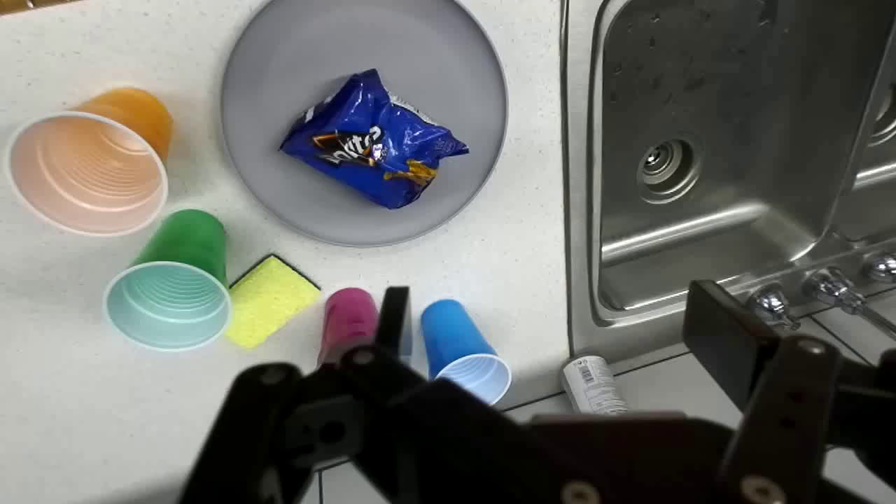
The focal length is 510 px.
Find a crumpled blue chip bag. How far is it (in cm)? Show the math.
Position in the image: (371, 143)
Edge pixels: (320, 103), (426, 189)
Size in pixels = √((426 - 320)² + (189 - 103)²) = 136 px
Real size ≈ 12.3 cm
Depth = focal length · real size / size in pixels = 510 · 12.3 / 136 = 46.1 cm
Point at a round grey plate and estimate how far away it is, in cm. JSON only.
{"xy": [266, 64], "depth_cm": 43.7}
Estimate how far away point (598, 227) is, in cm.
63.3
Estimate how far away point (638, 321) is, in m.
0.736
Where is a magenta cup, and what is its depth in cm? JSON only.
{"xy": [348, 318], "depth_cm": 53.4}
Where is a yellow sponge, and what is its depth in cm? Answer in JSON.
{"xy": [269, 302], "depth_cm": 54.7}
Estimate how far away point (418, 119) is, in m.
0.467
